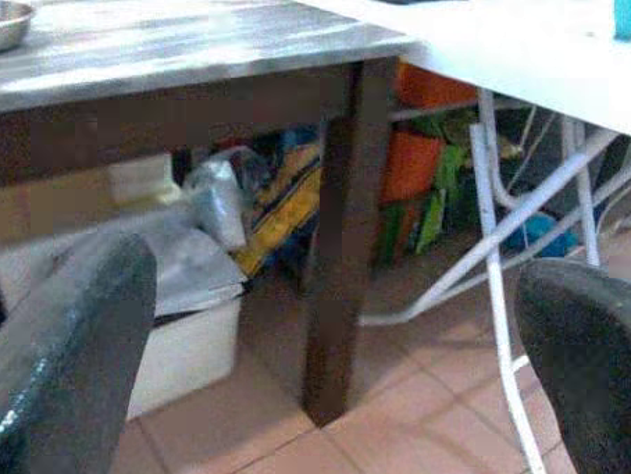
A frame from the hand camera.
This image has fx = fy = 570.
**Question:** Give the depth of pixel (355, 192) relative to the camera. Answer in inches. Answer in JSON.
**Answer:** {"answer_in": 30.9}

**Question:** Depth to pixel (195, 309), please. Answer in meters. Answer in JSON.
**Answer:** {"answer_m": 0.965}

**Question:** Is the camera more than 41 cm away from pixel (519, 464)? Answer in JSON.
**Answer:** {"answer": true}

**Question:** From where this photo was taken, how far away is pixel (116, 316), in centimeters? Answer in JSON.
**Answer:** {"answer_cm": 7.9}

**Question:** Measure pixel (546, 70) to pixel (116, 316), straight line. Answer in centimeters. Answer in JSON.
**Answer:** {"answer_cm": 63.0}

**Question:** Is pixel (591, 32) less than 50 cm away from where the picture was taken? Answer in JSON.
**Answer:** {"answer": false}

